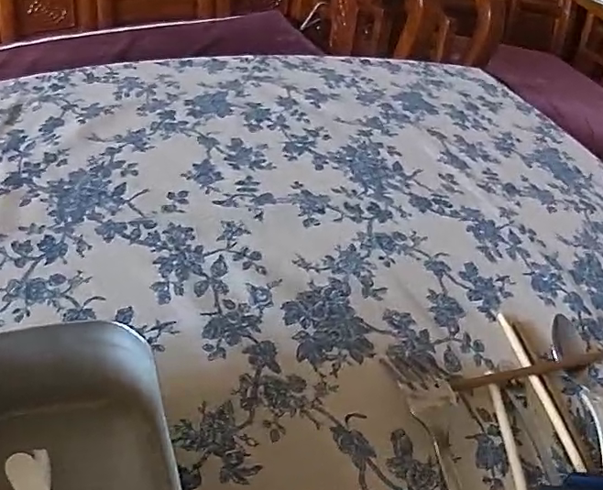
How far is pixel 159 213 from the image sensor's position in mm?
383

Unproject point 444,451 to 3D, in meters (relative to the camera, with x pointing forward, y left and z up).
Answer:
(0.260, -0.072, -0.100)

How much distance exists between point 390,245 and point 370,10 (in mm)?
710

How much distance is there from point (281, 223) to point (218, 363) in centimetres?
13.6

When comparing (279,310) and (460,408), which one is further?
(279,310)

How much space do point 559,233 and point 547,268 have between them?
0.07 meters

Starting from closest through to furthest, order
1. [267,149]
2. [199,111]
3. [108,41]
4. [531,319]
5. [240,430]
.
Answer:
[240,430]
[531,319]
[267,149]
[199,111]
[108,41]

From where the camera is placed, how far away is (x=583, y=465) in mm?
257

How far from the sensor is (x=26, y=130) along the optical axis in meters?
0.48

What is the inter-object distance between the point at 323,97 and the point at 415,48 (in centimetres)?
33.0

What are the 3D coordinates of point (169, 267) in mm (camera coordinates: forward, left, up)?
(343, 82, -13)

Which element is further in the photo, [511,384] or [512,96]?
[512,96]

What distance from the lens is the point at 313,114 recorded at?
55.8 cm

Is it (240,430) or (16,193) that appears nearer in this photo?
(240,430)

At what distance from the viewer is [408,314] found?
337 millimetres

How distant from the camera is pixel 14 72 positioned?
91.9 centimetres

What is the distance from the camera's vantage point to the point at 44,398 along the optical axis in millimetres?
238

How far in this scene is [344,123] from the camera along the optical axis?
551 mm

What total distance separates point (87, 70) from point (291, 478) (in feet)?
1.79

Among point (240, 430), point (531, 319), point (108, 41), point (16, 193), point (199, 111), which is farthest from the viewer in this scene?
point (108, 41)

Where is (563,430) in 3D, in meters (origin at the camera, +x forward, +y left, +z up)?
(0.276, -0.147, -0.096)

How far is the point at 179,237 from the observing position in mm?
366
